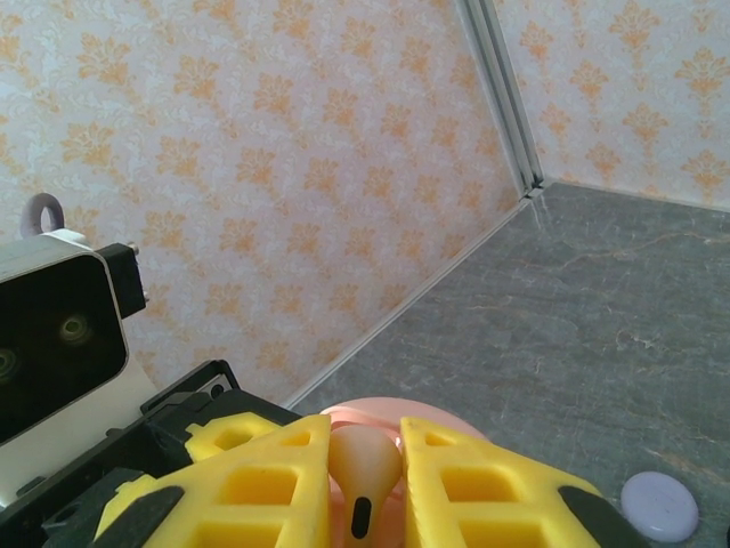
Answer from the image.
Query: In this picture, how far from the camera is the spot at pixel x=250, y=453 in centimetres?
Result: The depth is 7.4 cm.
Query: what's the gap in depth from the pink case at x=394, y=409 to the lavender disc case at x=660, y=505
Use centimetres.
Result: It's 22.7 cm farther away.
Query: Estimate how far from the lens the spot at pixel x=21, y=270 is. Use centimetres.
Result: The spot at pixel x=21, y=270 sits about 10.6 cm away.
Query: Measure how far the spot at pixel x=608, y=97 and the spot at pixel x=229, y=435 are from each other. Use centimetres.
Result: My estimate is 65.6 cm.
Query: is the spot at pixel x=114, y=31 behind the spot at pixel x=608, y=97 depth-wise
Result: nope
